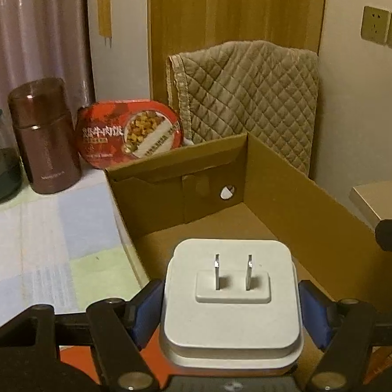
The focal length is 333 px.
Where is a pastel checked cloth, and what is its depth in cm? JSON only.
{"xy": [20, 253], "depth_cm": 43.1}
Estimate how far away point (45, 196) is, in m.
0.540
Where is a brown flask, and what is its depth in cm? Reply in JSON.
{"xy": [44, 138], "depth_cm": 49.3}
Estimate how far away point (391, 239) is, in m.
0.177
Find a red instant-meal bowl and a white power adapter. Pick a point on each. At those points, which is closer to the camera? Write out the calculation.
Red instant-meal bowl: at (128, 133), depth ≈ 58.8 cm
White power adapter: at (231, 306), depth ≈ 12.5 cm
Comparison: 12.5 < 58.8
Answer: white power adapter
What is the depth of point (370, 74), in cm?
76.2
